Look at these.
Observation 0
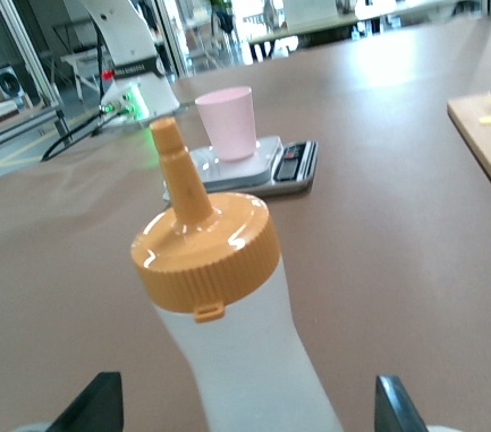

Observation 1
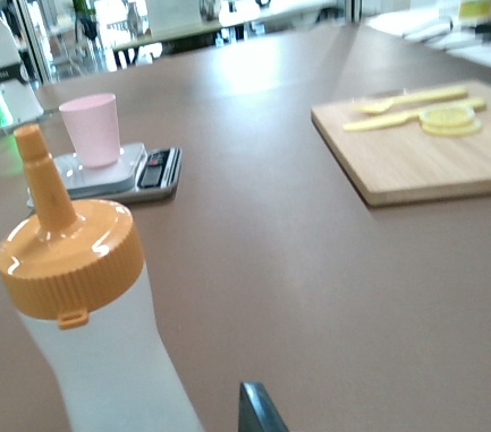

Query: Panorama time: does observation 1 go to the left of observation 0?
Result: No
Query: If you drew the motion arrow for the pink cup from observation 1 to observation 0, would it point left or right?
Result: Right
